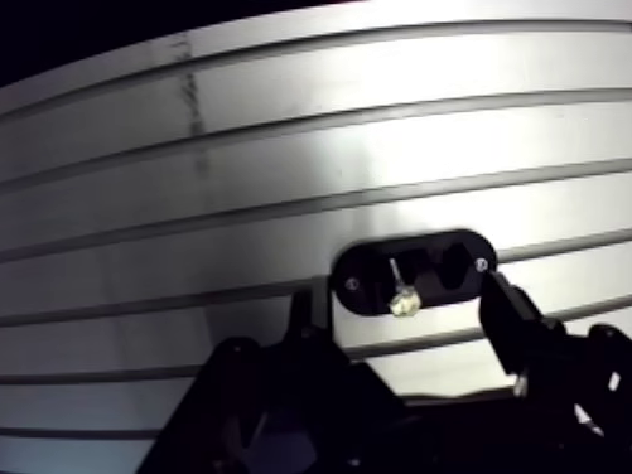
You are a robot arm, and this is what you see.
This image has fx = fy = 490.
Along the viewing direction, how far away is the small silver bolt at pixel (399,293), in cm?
25.3cm
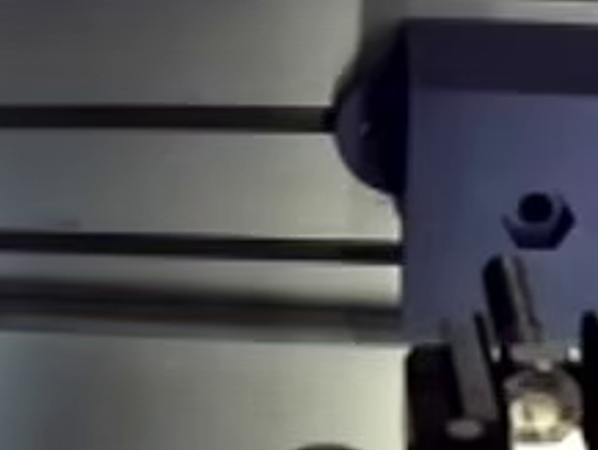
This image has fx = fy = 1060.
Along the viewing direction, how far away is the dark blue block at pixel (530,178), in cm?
28.4cm
